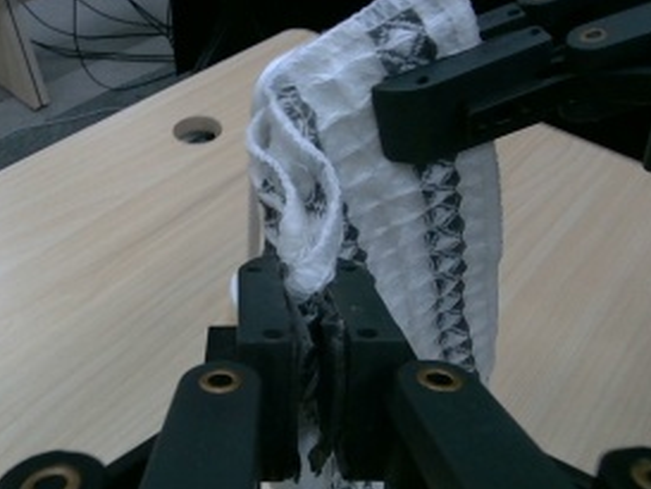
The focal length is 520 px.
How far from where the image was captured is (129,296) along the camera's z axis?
1.178ft

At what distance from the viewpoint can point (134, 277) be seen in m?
0.37

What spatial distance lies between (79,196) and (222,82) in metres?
0.23

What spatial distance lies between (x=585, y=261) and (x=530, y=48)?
350mm

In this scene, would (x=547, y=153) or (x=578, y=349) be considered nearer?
(x=578, y=349)

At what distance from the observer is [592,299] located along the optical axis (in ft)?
1.33

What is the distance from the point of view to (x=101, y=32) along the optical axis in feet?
6.47

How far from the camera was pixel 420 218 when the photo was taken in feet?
0.49

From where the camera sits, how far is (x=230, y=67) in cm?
60.1

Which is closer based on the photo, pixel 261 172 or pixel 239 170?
pixel 261 172

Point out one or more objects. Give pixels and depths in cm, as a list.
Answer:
- cloth (442,230): 15.3 cm

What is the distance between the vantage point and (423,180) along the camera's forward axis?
0.475 feet

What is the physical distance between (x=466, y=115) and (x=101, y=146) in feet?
1.42

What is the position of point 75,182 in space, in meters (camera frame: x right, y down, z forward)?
(-0.225, -0.056, 0.440)

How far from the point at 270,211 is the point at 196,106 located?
45.3cm

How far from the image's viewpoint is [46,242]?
0.39 meters

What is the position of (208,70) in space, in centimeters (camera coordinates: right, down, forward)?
(-13.7, -20.2, 59.2)

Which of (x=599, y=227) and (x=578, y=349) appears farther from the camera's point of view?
(x=599, y=227)
